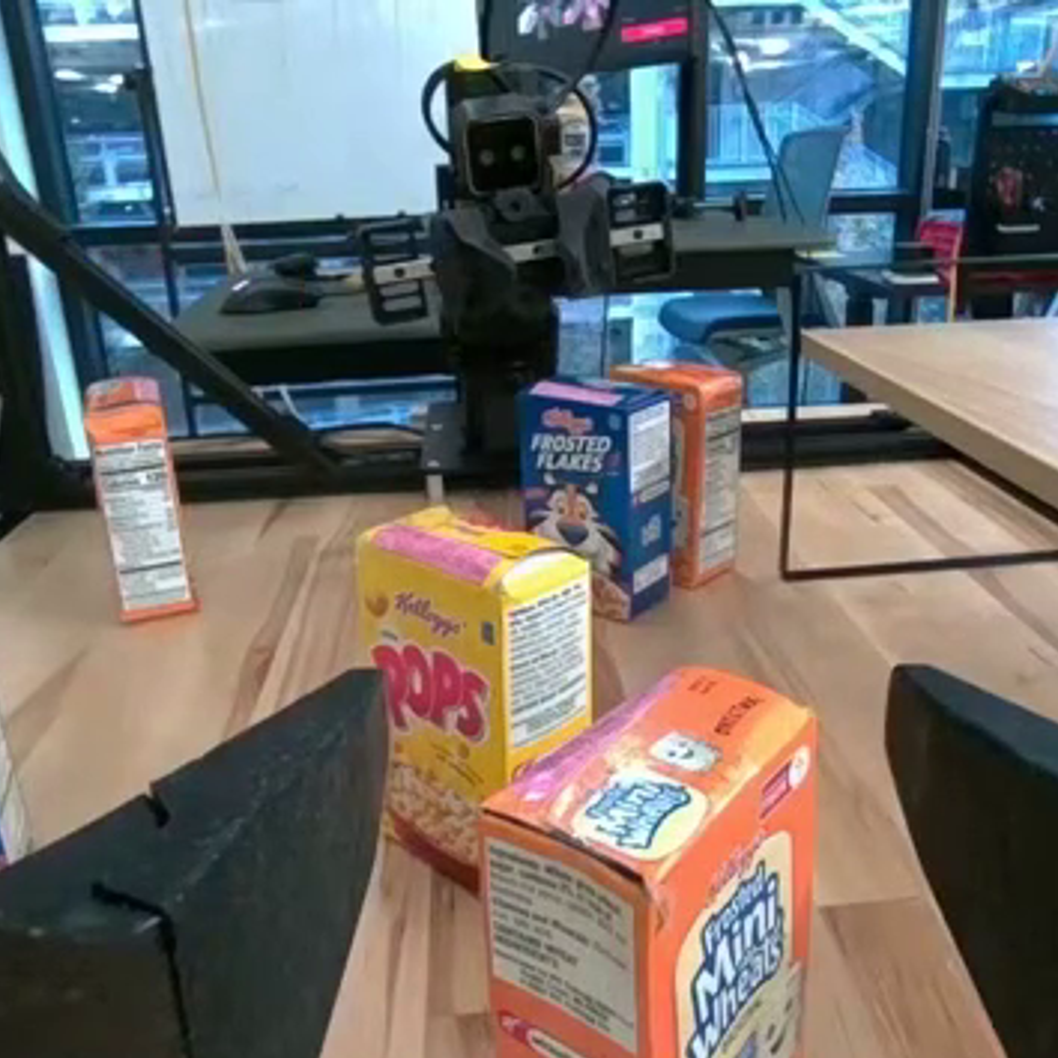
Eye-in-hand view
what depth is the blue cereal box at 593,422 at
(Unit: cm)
approx. 49.9 cm
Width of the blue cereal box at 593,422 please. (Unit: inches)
approx. 3.1 in
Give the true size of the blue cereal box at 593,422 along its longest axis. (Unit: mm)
approx. 129 mm
